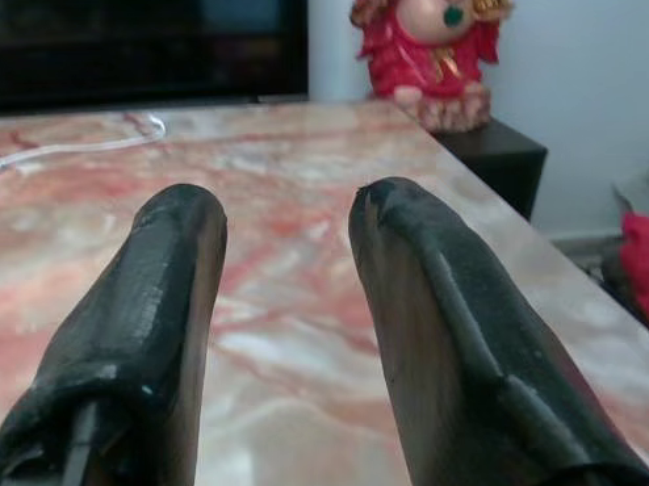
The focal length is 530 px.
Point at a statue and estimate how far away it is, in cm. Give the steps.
Position in the image: (430, 12)
Opposite edges: (364, 37), (497, 37)
Apparent size = 497 - 364 = 133 px
True size ~ 23.6 cm
Depth = focal length * true size / apparent size = 530 * 23.6 / 133 = 94.0 cm
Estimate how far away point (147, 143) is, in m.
0.667
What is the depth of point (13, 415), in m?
0.072
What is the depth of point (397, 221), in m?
0.081
